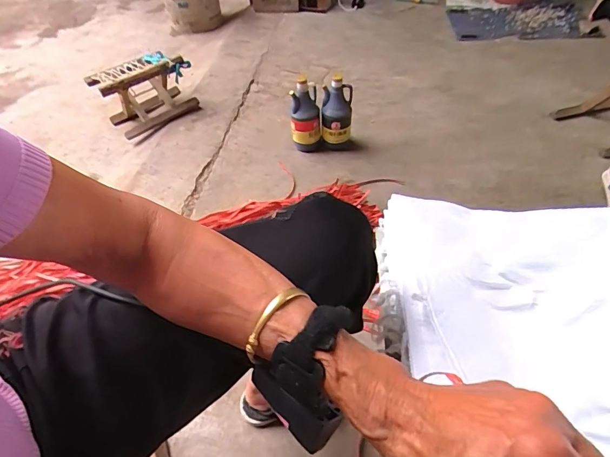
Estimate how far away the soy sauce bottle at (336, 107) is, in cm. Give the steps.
Edge pixels: (337, 73), (334, 149)
Actual span ≈ 21.0 cm
Apparent span = √((337 − 334)² + (149 − 73)²) = 76 px
Focal length ≈ 390 px
Depth = focal length × actual span / apparent span = 390 × 21.0 / 76 = 107.8 cm
